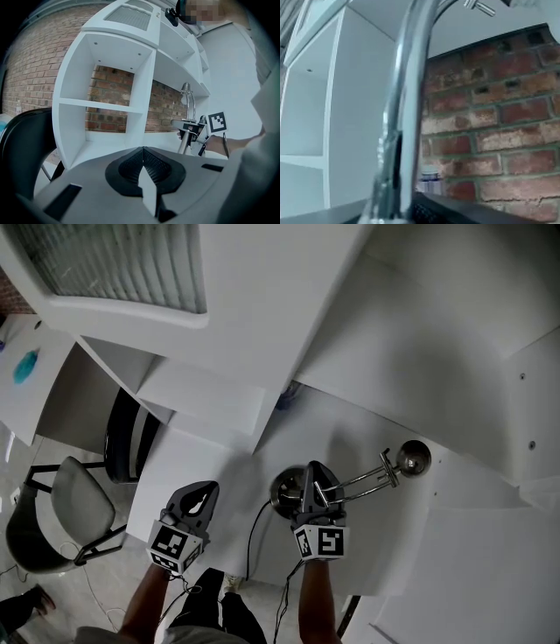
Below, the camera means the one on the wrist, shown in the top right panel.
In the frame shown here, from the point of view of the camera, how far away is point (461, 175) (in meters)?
0.376

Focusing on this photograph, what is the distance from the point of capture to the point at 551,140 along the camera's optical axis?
0.288 metres

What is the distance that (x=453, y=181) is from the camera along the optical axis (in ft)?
1.258

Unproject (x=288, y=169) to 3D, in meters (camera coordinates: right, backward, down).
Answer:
(-0.319, -0.305, 0.140)

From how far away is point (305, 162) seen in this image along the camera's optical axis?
0.200m

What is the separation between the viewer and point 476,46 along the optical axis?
0.414 meters

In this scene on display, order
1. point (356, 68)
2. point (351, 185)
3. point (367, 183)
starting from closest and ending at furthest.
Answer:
point (351, 185), point (367, 183), point (356, 68)

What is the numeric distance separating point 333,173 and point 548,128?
1.332 ft

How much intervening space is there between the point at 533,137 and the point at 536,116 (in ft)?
0.156

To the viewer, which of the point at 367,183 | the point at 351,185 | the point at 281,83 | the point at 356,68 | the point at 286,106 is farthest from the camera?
the point at 281,83

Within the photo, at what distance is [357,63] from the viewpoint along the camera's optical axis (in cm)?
23.2

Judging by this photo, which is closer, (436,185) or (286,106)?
(436,185)

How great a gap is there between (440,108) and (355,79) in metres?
0.268

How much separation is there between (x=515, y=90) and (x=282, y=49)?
330.3 centimetres

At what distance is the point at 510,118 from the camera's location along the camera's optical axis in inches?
13.47

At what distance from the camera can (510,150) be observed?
329 millimetres

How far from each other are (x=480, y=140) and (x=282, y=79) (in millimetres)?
2273

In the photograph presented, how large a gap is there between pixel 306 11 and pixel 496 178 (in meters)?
0.689

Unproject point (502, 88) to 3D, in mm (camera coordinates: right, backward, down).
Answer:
(201, -363, -58)

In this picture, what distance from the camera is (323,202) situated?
0.362m

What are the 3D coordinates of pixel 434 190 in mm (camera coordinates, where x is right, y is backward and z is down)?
(28, -271, 143)

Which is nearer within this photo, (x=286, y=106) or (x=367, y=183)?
(x=367, y=183)

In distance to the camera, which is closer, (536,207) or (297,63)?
(536,207)
